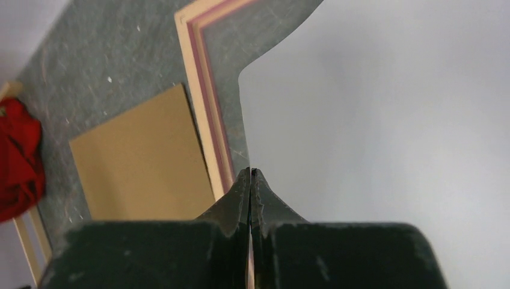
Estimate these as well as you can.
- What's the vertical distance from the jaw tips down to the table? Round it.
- The tips are 12 centimetres up.
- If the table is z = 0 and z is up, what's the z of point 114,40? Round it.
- Its height is 0 centimetres.
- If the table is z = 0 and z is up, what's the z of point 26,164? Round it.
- Its height is 3 centimetres.
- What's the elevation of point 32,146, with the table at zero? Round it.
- It's 2 centimetres up.
